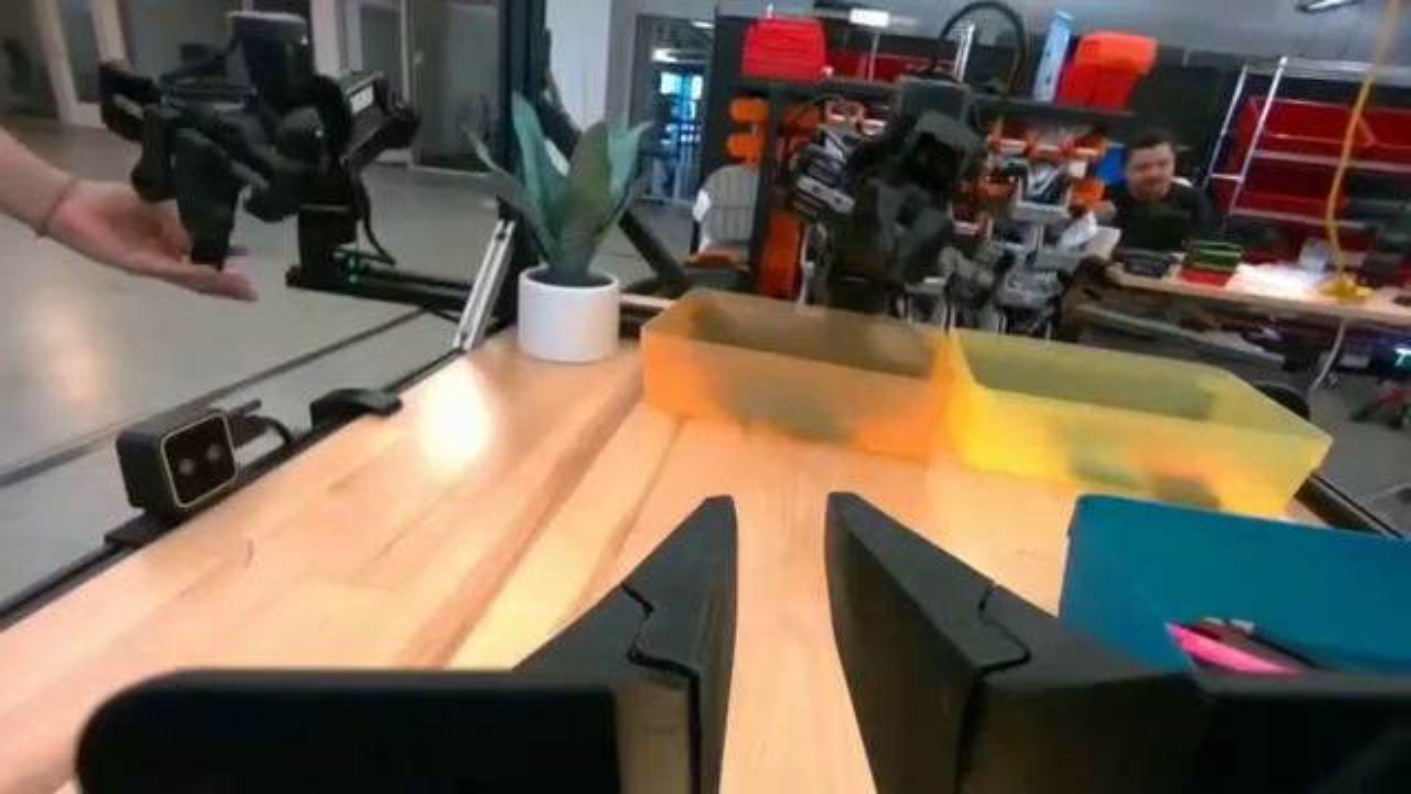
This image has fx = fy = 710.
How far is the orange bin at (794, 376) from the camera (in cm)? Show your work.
Actual size ≈ 23.4 cm
Opposite edges: (642, 342), (939, 396)
Size in the image = sqrt((939 - 642)^2 + (396 - 342)^2) = 302 px
Depth = focal length * actual size / size in the image = 710 * 23.4 / 302 = 55.0 cm
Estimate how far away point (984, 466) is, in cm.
55.8
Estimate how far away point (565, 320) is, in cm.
66.3
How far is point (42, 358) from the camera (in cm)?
232.3
